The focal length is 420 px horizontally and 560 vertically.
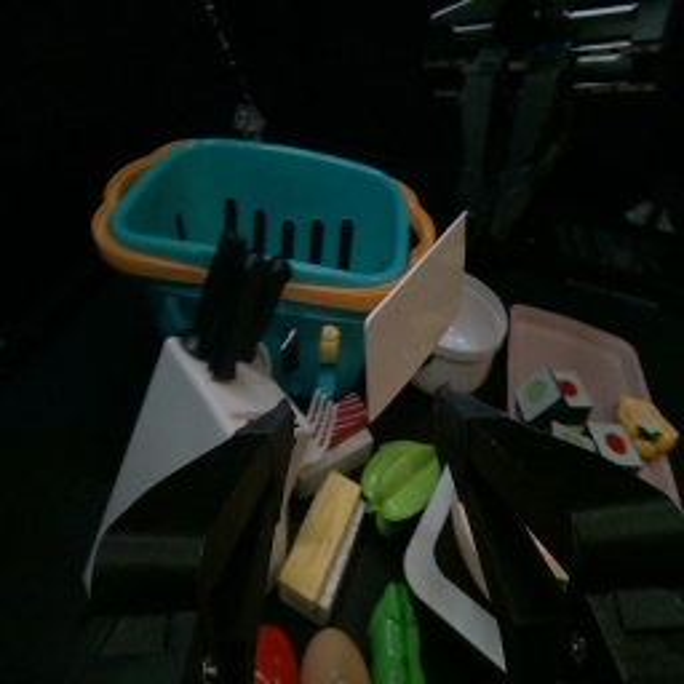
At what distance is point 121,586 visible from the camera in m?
0.070

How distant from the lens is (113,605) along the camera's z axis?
7.0cm

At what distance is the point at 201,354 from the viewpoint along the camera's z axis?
233 mm

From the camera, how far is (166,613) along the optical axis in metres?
0.070

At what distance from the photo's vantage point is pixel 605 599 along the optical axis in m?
0.069

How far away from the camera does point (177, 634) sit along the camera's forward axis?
70 millimetres

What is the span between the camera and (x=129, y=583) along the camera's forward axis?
7.0 centimetres

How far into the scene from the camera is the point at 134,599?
70 mm

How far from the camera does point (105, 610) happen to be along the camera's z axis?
0.229ft
